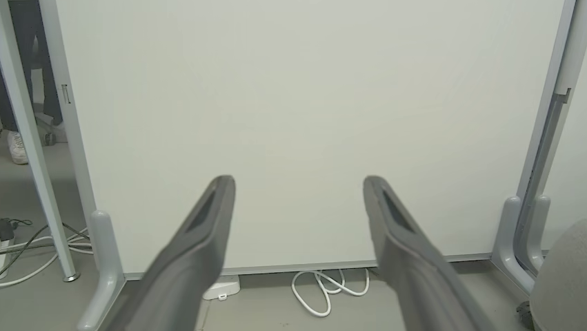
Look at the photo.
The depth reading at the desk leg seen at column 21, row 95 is 77.7 centimetres.
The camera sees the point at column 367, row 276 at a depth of 89.6 centimetres.
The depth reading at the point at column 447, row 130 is 72.7 centimetres.
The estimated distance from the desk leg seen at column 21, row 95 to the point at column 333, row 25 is 71.9 centimetres.
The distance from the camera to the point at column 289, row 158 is 73.2 centimetres.
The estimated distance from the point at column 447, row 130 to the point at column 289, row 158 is 35.3 centimetres.
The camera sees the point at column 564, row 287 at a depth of 53.9 centimetres.
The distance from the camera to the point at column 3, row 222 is 104.8 centimetres.
